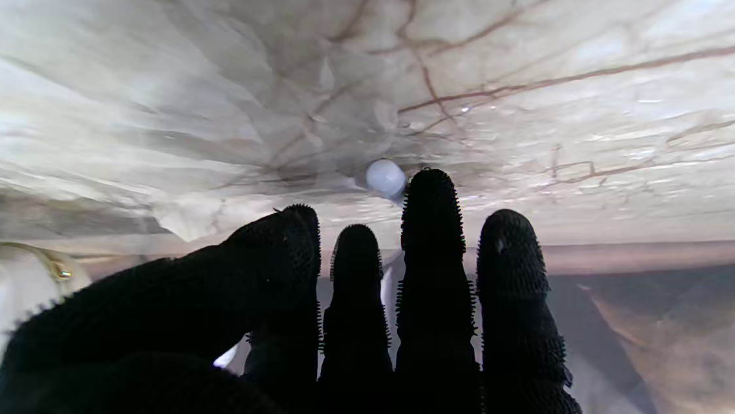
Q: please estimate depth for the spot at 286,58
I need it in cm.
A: 6.4 centimeters
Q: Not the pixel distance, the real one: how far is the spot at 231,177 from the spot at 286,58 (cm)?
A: 7.7 centimeters
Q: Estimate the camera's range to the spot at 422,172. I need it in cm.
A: 11.6 centimeters
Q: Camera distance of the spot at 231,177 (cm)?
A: 13.1 centimeters
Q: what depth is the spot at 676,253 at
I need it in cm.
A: 37.8 centimeters
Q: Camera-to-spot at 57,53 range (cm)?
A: 6.1 centimeters
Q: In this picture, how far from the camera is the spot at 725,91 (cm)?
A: 7.7 centimeters
